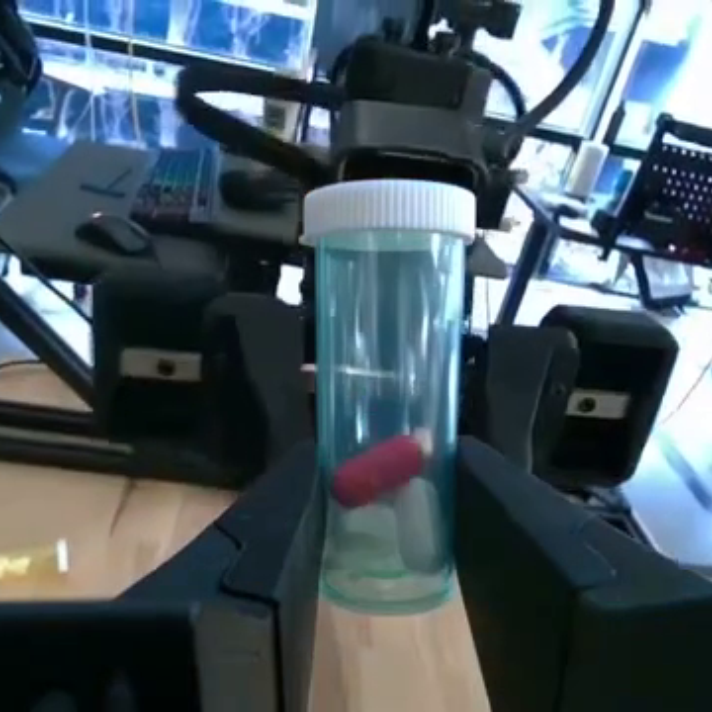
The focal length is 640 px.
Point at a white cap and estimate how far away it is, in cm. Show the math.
Position in the image: (426, 206)
Edge pixels: (303, 213), (475, 210)
Span in the image = √((475 - 303)² + (213 - 210)²) = 172 px
Real span ≈ 2.9 cm
Depth = focal length × real span / span in the image = 640 × 2.9 / 172 = 10.8 cm
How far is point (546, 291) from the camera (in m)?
3.634
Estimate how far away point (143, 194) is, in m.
1.075
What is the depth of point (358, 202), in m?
0.105
